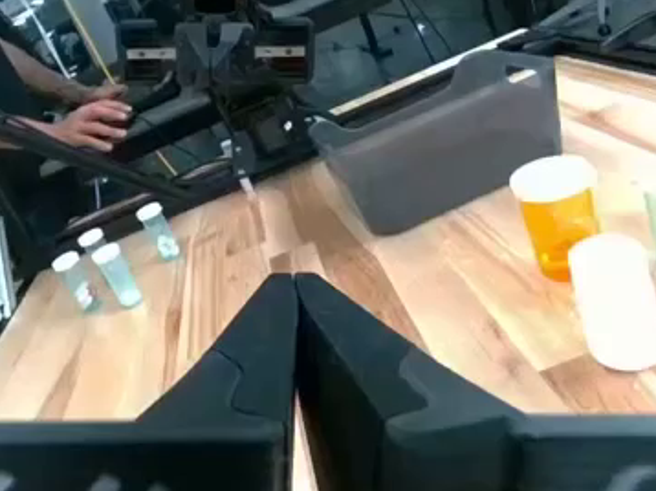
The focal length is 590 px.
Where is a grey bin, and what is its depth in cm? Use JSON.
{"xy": [416, 163], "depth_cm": 46.8}
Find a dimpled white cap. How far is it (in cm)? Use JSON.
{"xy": [151, 209], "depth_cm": 69.2}
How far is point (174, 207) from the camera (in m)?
0.760
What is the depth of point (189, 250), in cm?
64.4
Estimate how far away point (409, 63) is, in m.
3.498
